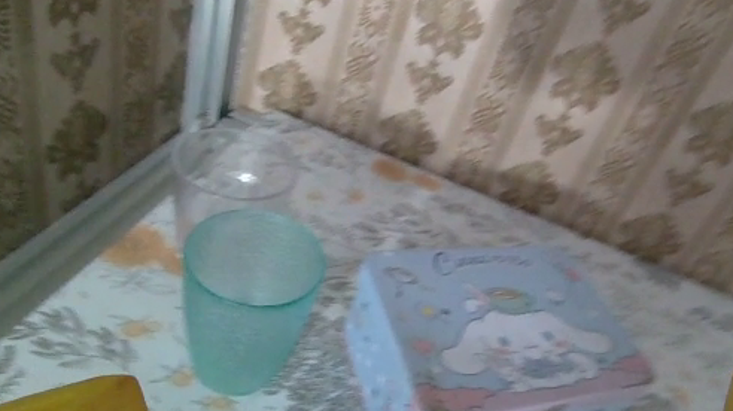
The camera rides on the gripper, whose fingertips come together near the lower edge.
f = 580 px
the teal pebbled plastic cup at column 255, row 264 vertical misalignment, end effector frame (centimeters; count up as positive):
-11.2
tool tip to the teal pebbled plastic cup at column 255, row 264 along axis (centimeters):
20.9
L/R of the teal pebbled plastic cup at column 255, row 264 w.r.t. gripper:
left
